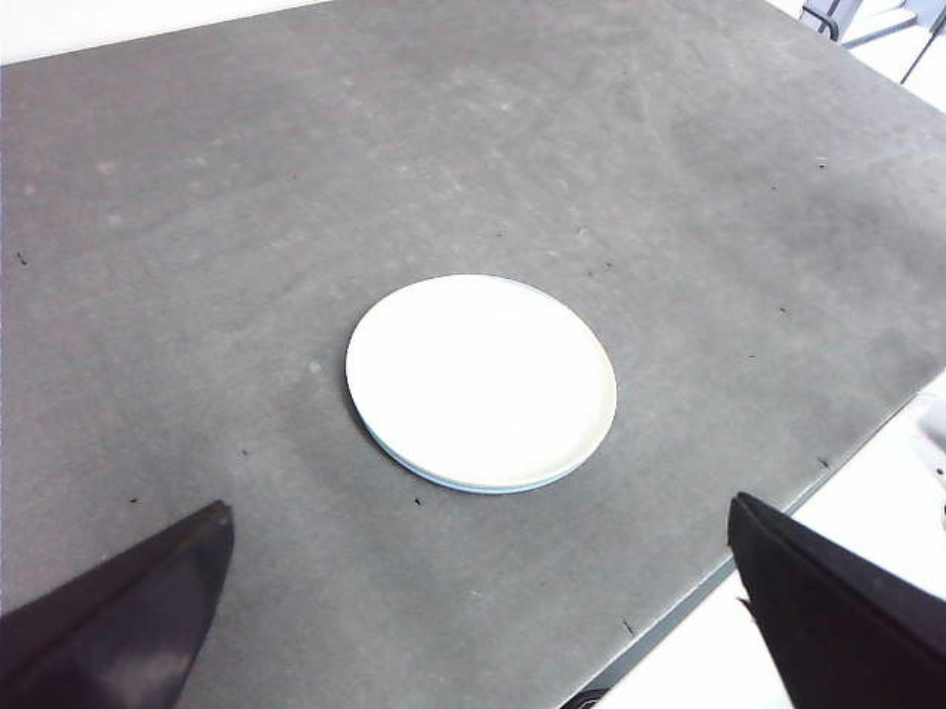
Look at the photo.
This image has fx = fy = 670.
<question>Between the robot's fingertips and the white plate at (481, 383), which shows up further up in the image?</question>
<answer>the white plate at (481, 383)</answer>
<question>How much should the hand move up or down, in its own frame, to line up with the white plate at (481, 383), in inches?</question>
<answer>down by 5.2</answer>
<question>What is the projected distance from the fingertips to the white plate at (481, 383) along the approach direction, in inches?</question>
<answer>14.8</answer>
